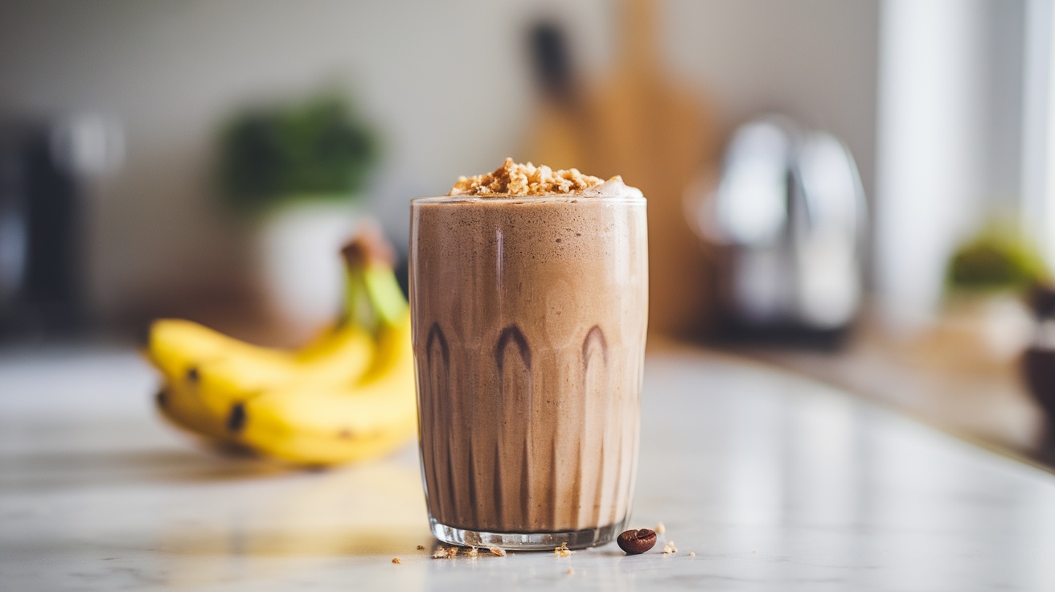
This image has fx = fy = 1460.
From the lens, the clear glass at column 527, row 364 is about 532mm away.
The banana bunch at column 303, row 381 and the blurred potted plant at column 297, row 196 differ in depth, and the closer of them is the banana bunch.
Of the glass rim at column 528, row 197 and the white plant pot at column 304, row 263, the one sitting further away is the white plant pot.
Between the banana bunch at column 303, row 381 and the blurred potted plant at column 297, row 196, the distance is 677mm.
Measured from the camera, the point at column 88, row 16 sits behind the point at column 605, row 462 by 896mm.
